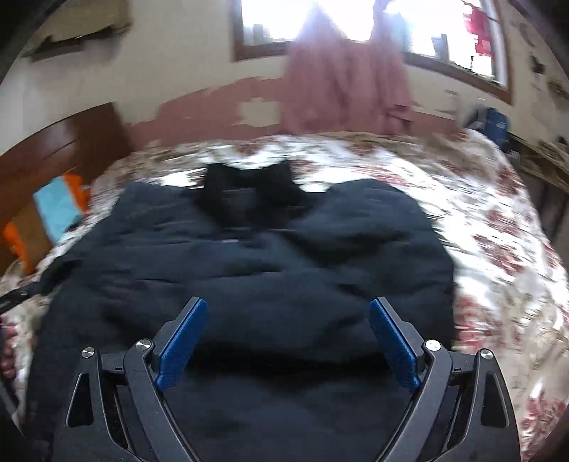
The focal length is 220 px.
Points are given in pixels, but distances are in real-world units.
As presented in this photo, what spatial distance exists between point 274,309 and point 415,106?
4.168 feet

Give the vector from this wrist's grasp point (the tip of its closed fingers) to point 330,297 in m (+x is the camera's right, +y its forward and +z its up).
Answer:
(0.037, 0.050, -0.013)

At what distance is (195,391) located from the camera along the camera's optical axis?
0.140m

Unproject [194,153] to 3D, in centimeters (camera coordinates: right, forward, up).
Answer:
(-41.5, 87.1, 39.2)

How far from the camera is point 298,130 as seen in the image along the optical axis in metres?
1.048

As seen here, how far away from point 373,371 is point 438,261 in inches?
4.76

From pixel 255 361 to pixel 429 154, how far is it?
0.952 metres

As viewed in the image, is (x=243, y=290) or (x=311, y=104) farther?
(x=311, y=104)

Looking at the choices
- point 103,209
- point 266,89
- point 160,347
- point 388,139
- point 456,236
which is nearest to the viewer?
point 160,347

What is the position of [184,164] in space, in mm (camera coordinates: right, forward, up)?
(-430, 812, 319)

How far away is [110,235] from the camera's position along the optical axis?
10.35 inches

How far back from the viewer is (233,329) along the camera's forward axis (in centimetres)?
16.6

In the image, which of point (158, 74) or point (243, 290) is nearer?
point (243, 290)

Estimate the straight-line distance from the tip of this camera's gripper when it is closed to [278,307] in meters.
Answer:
0.052

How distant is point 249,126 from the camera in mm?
1107

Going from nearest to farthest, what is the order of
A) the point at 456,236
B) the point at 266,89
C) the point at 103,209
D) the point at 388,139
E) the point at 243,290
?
the point at 243,290, the point at 456,236, the point at 103,209, the point at 388,139, the point at 266,89

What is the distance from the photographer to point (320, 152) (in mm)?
691

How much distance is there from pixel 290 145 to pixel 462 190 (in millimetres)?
639

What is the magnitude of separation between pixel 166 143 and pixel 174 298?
1401 mm

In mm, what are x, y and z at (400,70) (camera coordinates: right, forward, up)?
(576, 726, 849)

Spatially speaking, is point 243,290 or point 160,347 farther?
point 243,290

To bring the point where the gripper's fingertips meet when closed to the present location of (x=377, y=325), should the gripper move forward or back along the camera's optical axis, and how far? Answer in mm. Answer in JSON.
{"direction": "back", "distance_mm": 32}

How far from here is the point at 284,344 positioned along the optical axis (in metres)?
0.155

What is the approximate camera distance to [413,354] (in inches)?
2.48

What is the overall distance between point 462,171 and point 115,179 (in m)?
1.626

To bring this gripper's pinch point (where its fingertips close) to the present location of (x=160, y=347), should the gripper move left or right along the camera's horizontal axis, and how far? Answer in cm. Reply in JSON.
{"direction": "left", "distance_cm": 4.9}

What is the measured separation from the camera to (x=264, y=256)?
23.2 cm
